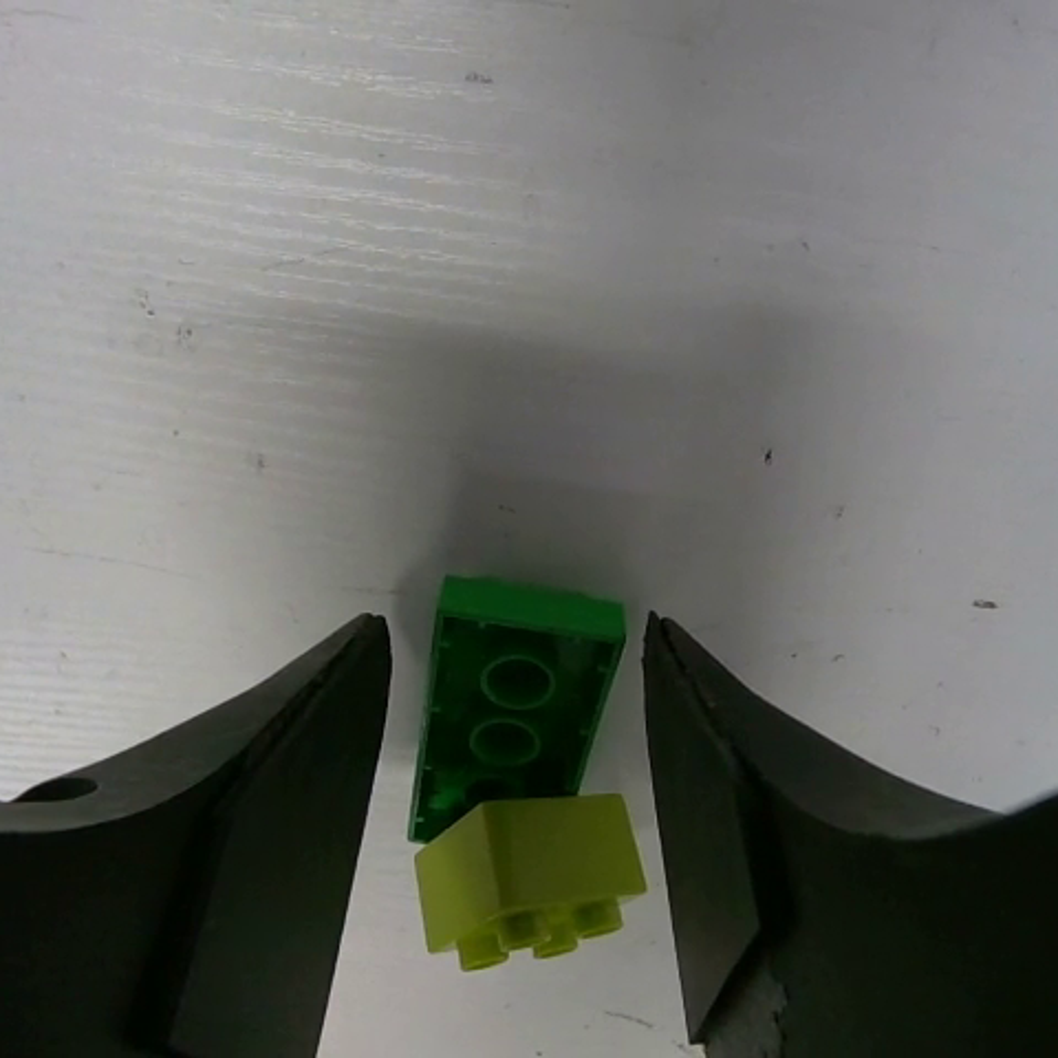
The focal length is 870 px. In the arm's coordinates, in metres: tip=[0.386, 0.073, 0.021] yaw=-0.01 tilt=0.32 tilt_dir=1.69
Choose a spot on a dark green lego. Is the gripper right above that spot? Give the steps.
Dark green lego: pixel (523, 662)
Where the gripper would land: (515, 638)
Error right in the picture ~ 0.001 m
Error up in the picture ~ -0.005 m
Picture right, in the arm's axes = (cos(yaw), sin(yaw)) = (cos(-0.01), sin(-0.01)) = (1.000, -0.010)
Picture up, in the arm's axes = (-sin(yaw), cos(yaw)) = (0.010, 1.000)
Move = error right * picture right + error up * picture up = 0.001 * (1.000, -0.010) + (-0.005) * (0.010, 1.000) = (0.001, -0.005) m
New position = tip + move = (0.386, 0.073) + (0.001, -0.005) = (0.387, 0.068) m
Distance to move = sqrt(0.001**2 + (-0.005)**2) = 0.005 m
Lined up (within 0.02 m)? 0.005 < 0.02, so yes
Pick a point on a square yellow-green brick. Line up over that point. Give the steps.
Square yellow-green brick: pixel (538, 871)
Where the gripper would land: (515, 638)
Error right in the picture ~ 0.005 m
Error up in the picture ~ -0.036 m
Picture right, in the arm's axes = (cos(yaw), sin(yaw)) = (cos(-0.01), sin(-0.01)) = (1.000, -0.010)
Picture up, in the arm's axes = (-sin(yaw), cos(yaw)) = (0.010, 1.000)
Move = error right * picture right + error up * picture up = 0.005 * (1.000, -0.010) + (-0.036) * (0.010, 1.000) = (0.005, -0.036) m
New position = tip + move = (0.386, 0.073) + (0.005, -0.036) = (0.391, 0.037) m
Distance to move = sqrt(0.005**2 + (-0.036)**2) = 0.036 m
Already lined up (within 0.02 m)? 0.036 >= 0.02, so no
